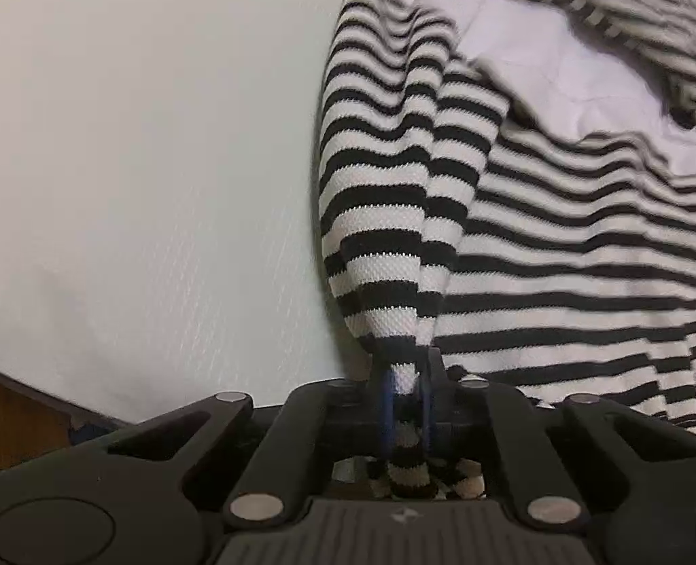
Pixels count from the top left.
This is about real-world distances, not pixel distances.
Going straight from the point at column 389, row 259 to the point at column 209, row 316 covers 8.2 cm.
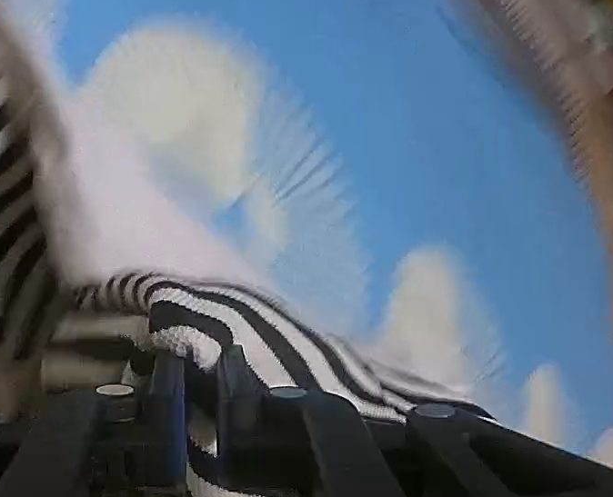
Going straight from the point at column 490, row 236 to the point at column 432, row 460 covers 73.3 cm.
